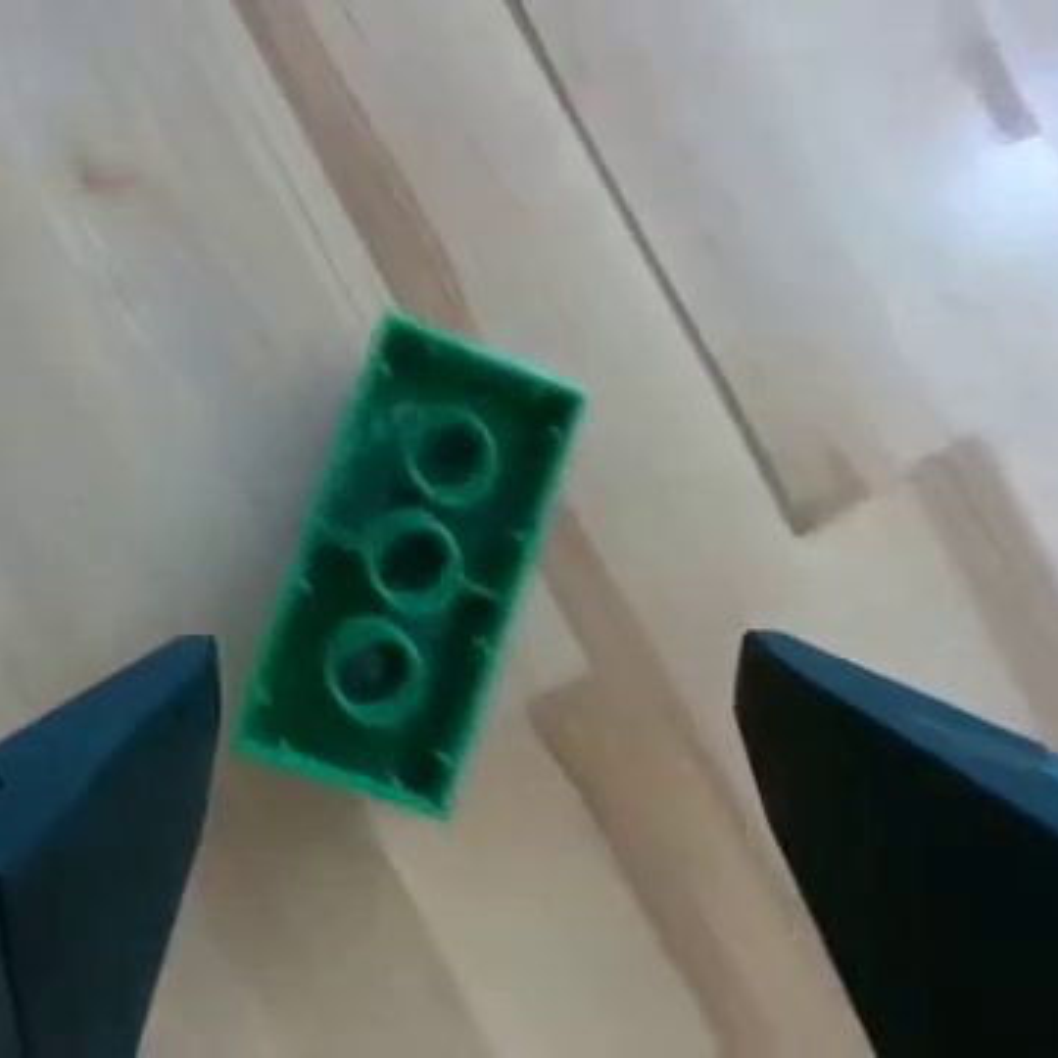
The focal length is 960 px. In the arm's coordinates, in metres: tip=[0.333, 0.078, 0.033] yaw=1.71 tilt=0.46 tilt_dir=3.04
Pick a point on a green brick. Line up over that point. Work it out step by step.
Green brick: pixel (415, 565)
Spot straight below the gripper: (473, 671)
Offset right in the image ≈ -0.007 m
Offset up in the image ≈ 0.014 m
Image right, in the arm's axes = (cos(yaw), sin(yaw)) = (cos(1.71), sin(1.71)) = (-0.139, 0.990)
Image up, in the arm's axes = (-sin(yaw), cos(yaw)) = (-0.990, -0.139)
Move = offset right · image right + offset up · image up = -0.007 · (-0.139, 0.990) + 0.014 · (-0.990, -0.139) = (-0.013, -0.009) m
New position = tip + move = (0.333, 0.078) + (-0.013, -0.009) = (0.320, 0.069) m
Distance to move = √((-0.013)² + (-0.009)²) = 0.016 m
Lined up before the move (within 0.02 m)? 0.016 < 0.02, so yes
